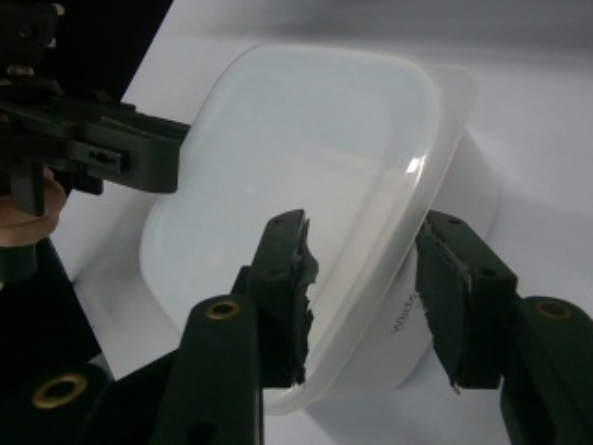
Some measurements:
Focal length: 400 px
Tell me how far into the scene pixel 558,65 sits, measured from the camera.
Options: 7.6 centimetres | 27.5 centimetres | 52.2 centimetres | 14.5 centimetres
14.5 centimetres
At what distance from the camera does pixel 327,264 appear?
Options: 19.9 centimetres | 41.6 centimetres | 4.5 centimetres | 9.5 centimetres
9.5 centimetres
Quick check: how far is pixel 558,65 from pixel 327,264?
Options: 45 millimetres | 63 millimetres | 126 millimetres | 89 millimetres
126 millimetres
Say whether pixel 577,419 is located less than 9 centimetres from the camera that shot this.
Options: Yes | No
Yes
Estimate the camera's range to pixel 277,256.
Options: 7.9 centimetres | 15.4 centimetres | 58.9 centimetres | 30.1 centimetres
7.9 centimetres
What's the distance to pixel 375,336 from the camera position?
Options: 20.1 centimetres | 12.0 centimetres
12.0 centimetres
